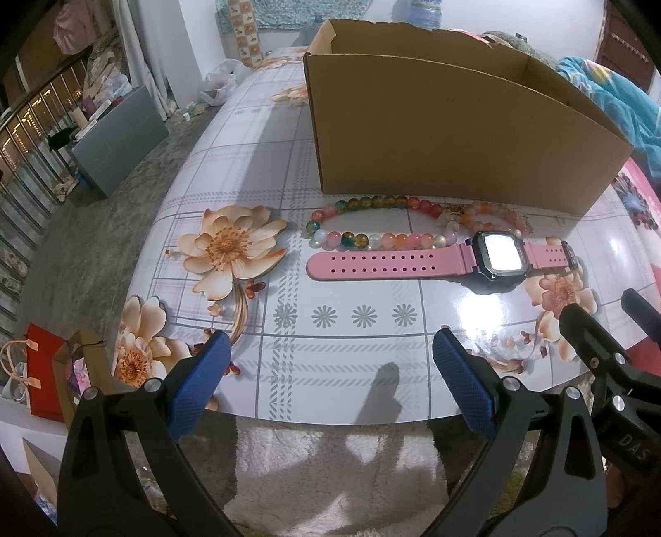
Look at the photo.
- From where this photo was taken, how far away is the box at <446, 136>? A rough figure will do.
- Somewhere near 0.14 m.
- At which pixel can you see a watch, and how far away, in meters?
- <446, 260>, 0.17 m
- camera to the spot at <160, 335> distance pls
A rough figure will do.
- Around 0.15 m.
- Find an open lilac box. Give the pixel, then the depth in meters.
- This image doesn't seem to have an open lilac box in it.
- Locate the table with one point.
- <351, 364>
